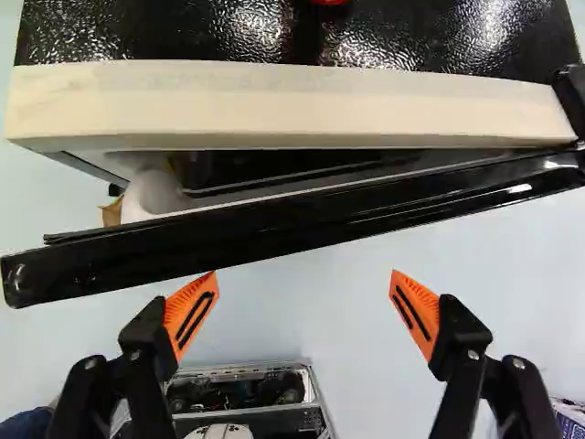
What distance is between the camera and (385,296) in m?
0.981

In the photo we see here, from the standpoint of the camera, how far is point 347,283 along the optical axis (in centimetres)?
96.3

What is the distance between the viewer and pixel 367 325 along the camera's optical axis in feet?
3.150

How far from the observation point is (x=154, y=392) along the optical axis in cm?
8.9

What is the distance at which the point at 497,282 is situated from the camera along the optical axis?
1.077 meters

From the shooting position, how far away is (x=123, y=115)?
13.3 cm

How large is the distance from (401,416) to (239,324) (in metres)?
0.826

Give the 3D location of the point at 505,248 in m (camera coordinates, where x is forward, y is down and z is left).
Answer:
(1.099, 0.099, -1.040)

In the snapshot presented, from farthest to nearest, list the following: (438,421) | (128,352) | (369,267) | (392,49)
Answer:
(369,267)
(392,49)
(128,352)
(438,421)

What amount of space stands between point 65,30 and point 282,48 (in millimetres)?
145

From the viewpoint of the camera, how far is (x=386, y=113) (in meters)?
0.158

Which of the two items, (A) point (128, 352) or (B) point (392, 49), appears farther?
(B) point (392, 49)

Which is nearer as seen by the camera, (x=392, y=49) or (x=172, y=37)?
(x=172, y=37)

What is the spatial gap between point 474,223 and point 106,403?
4.521 feet

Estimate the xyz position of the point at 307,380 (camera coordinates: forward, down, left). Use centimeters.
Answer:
(80.7, 56.3, -2.2)

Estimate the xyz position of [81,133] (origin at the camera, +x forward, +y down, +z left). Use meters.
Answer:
(0.130, -0.058, 0.134)

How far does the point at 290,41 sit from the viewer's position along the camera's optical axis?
0.515 ft

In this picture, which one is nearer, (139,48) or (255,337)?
(139,48)

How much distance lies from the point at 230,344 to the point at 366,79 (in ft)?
3.184

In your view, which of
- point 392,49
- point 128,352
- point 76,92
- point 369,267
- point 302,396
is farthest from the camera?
point 369,267

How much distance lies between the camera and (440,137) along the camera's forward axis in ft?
0.553

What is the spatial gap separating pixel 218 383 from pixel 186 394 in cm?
10.4

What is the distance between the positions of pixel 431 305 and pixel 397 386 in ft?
3.623
